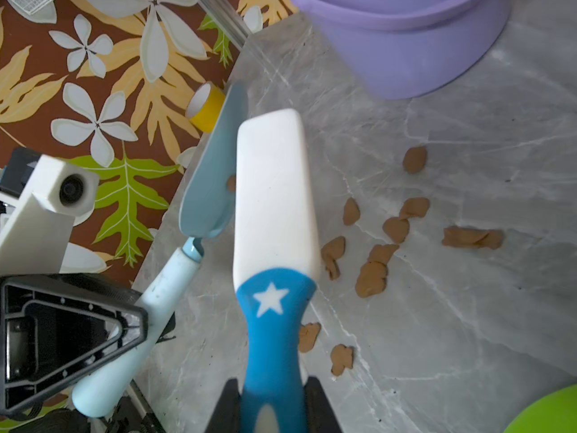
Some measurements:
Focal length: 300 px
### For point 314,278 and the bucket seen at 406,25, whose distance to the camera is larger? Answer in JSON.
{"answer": "bucket seen at 406,25"}

